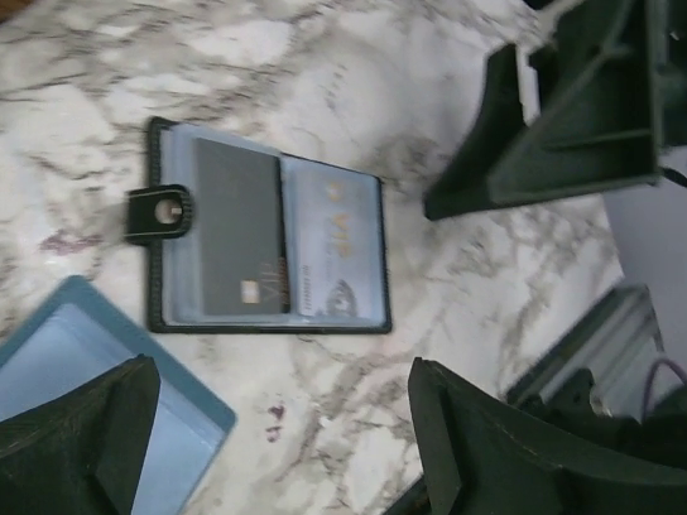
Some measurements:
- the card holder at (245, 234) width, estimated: 10 centimetres.
